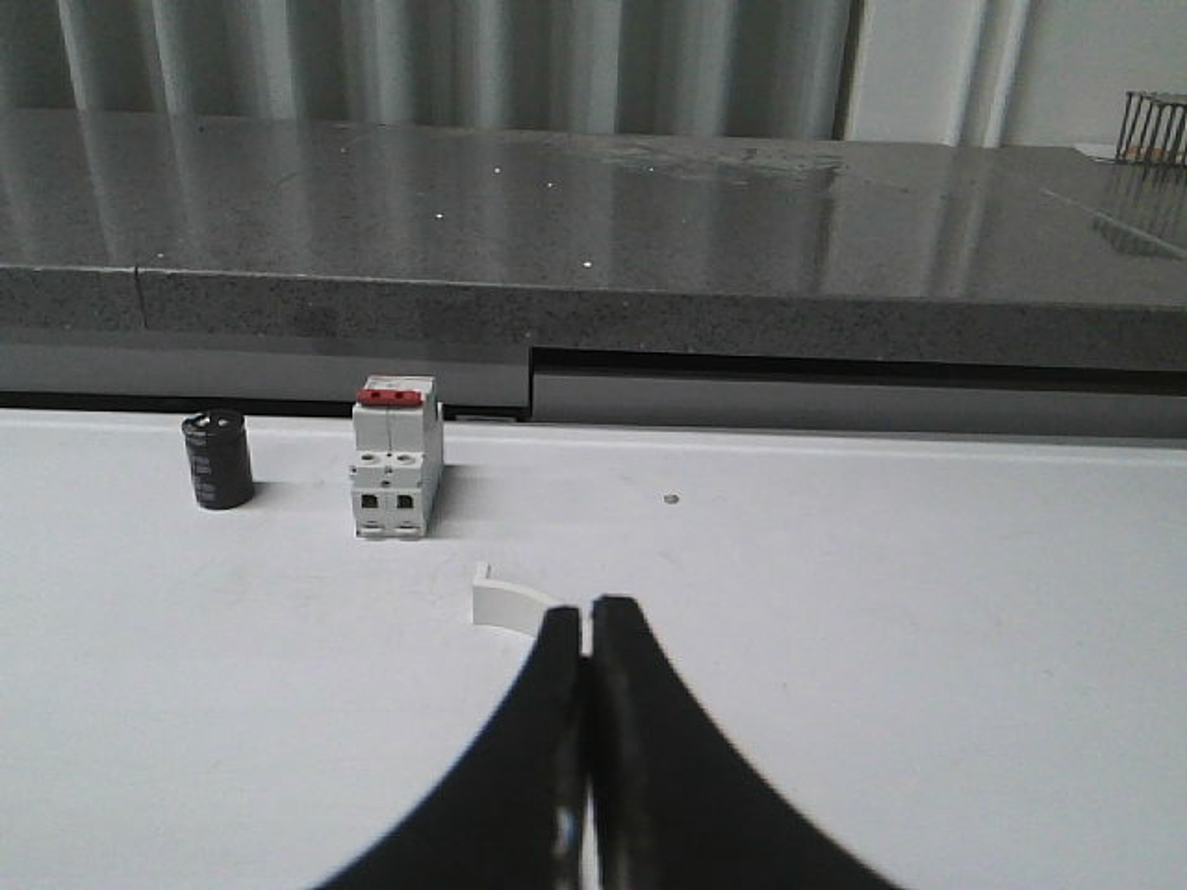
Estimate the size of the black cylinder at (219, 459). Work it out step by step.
True span ≈ 5.2 cm
Edges: (210, 410), (228, 506)
Span in pixels = √((228 - 210)² + (506 - 410)²) = 98 px
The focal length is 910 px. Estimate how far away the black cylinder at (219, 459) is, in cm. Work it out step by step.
Depth = focal length × true span / span in pixels = 910 × 5.2 / 98 = 48.3 cm
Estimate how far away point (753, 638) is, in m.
0.408
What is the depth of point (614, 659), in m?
0.096
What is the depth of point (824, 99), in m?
1.055
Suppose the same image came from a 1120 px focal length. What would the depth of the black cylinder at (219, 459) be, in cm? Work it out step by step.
Depth = focal length × true span / span in pixels = 1120 × 5.2 / 98 = 59.4 cm
